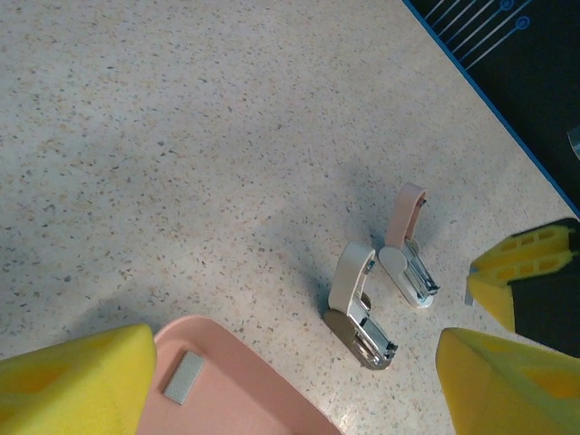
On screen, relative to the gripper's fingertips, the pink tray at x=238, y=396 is lower.
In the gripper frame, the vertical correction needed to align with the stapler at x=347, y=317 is 0.098 m down.
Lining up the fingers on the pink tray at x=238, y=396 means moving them 0.033 m to the left and 0.119 m down.
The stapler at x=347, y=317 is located 0.157 m from the end effector's fingertips.
